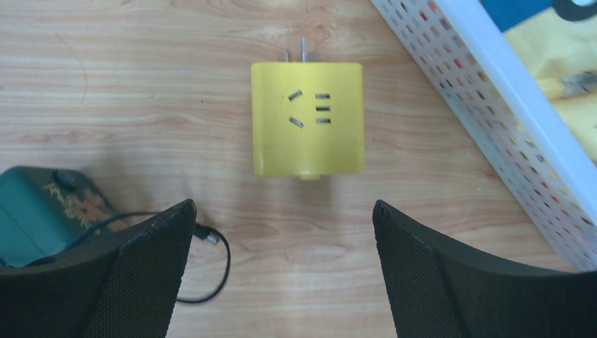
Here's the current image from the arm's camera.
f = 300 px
- How much farther away does the spot at (236, 55) sit than the spot at (561, 169)?
- 8.4 cm
- What distance is the spot at (186, 282) from the camera at?
- 20.8 cm
- I'm checking: the spot at (117, 103) further than 10 cm from the camera?
- yes
- Give the 3D distance separating the spot at (236, 55) and the spot at (93, 58).
- 9.3 cm
